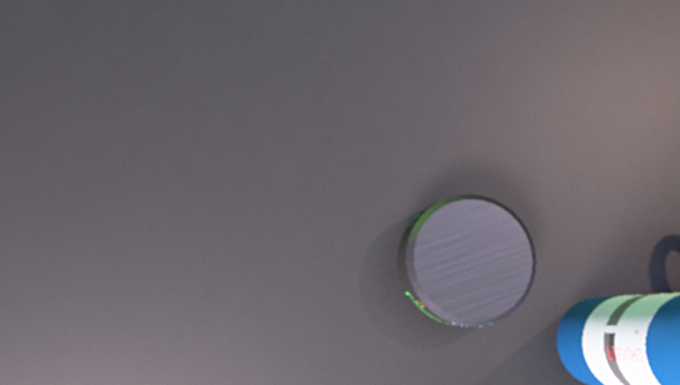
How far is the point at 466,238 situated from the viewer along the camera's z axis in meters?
0.515

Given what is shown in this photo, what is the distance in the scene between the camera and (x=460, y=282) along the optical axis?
51.0 cm

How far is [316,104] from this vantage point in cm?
55.1

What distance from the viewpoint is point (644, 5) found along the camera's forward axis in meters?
0.597

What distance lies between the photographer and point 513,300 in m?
0.513

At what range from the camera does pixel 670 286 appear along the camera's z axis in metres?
0.566

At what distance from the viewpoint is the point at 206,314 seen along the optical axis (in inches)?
20.44

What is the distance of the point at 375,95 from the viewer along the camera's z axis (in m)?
0.558

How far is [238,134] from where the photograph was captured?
54.1 centimetres
